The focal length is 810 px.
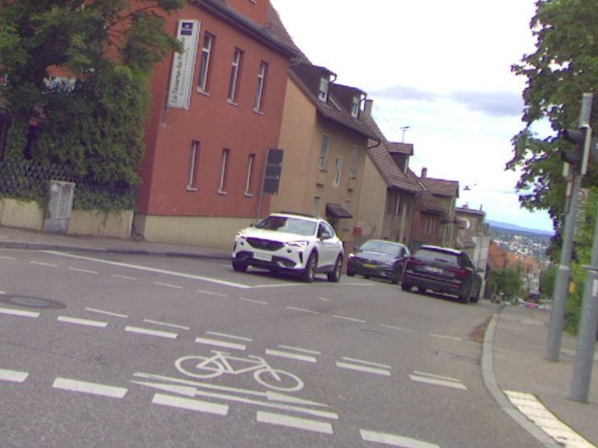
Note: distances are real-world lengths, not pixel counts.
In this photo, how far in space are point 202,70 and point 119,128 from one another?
559cm

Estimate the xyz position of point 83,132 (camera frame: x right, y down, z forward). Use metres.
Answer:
(-5.40, -2.19, 19.57)

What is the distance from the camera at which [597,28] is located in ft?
104

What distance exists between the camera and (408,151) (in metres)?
60.4

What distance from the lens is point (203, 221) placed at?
88.4ft

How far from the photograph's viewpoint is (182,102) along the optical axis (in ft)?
75.7

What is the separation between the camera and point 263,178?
3127cm

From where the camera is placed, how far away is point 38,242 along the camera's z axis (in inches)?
624

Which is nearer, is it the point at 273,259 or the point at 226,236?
the point at 273,259

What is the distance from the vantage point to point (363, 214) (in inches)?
2119

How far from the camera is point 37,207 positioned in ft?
59.4

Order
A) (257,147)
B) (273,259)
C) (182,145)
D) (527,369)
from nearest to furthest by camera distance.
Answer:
(527,369), (273,259), (182,145), (257,147)

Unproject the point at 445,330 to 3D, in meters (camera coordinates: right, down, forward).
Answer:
(2.21, 1.58, 13.34)

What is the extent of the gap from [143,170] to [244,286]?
9.62 m

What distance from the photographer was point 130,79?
20879 mm

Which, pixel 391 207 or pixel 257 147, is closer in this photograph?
pixel 257 147

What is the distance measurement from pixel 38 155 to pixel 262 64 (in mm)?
13172

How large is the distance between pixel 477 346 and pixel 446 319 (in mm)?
3900

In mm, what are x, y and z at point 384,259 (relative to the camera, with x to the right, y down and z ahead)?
(2722, 1105, 28043)

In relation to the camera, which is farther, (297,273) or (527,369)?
(297,273)

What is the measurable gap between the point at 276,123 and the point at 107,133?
41.8 feet

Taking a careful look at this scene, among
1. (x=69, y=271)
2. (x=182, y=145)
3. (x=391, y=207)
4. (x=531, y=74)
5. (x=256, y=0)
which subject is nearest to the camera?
(x=69, y=271)

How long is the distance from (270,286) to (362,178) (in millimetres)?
31861
